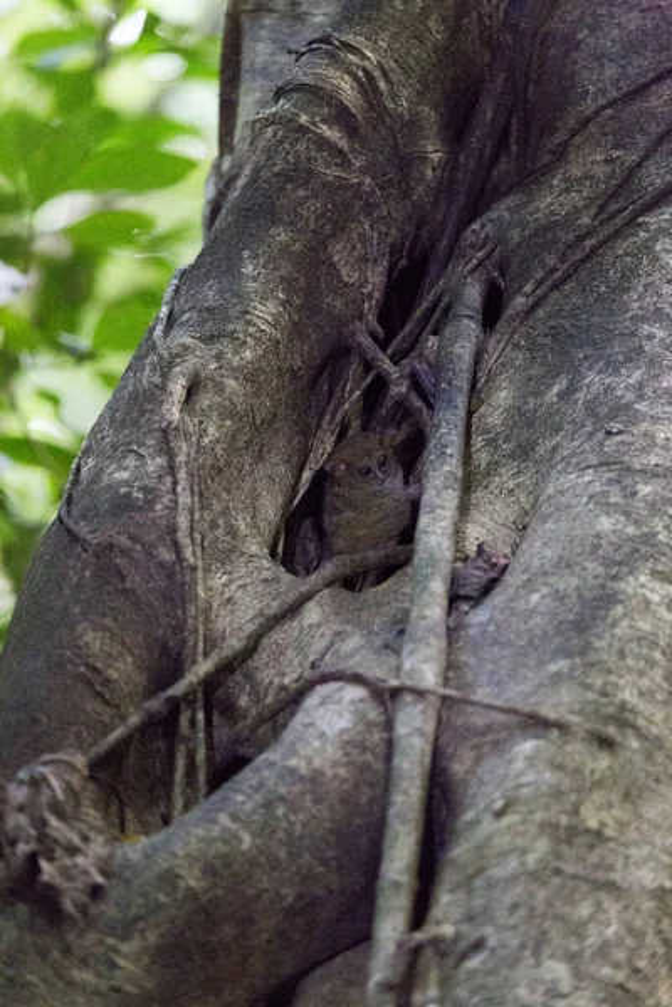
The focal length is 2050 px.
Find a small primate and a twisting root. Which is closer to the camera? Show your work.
Small primate: pixel (365, 494), depth ≈ 197.8 cm
Twisting root: pixel (249, 640), depth ≈ 176.1 cm
Depths: 176.1 < 197.8
Answer: twisting root
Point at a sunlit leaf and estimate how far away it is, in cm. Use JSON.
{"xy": [131, 170], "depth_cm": 262.2}
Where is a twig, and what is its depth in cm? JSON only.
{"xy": [400, 688], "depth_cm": 159.1}
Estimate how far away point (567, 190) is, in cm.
221.9
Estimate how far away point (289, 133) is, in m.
2.161
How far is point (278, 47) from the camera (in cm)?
272.1
